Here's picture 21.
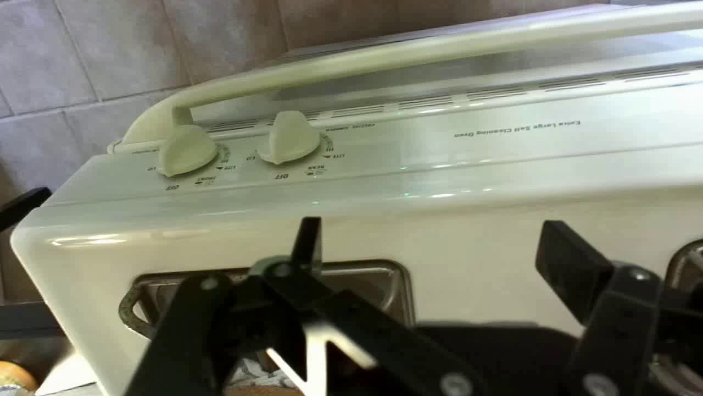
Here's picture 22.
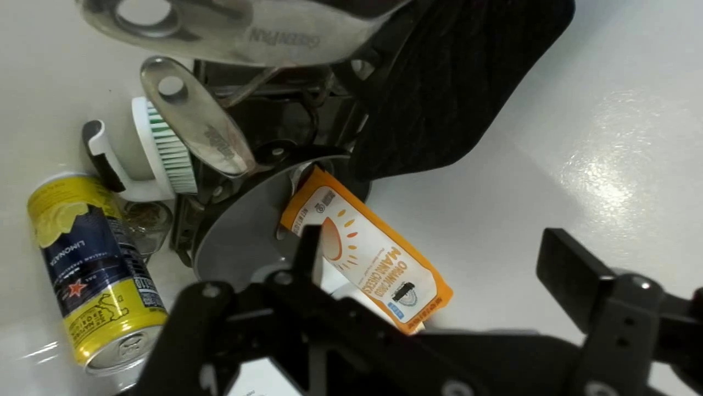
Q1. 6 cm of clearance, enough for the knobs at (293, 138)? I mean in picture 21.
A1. Yes.

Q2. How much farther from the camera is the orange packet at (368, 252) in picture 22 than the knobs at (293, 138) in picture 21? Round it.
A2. 8 cm.

